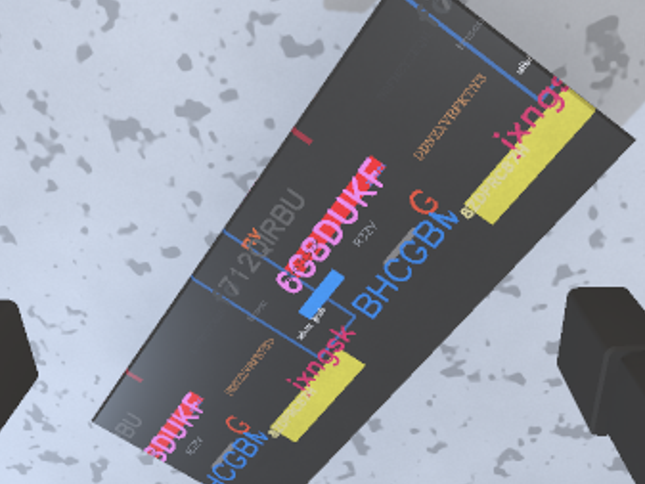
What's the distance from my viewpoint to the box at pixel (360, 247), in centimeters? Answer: Approximately 12.7 cm
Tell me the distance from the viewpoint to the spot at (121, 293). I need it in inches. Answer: Approximately 6.5 in
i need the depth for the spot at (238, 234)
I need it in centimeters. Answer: Approximately 12.9 cm
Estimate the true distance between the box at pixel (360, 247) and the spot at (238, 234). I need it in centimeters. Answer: Approximately 2.7 cm
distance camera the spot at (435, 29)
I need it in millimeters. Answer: Approximately 105 mm
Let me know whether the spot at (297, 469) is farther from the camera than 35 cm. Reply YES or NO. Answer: NO
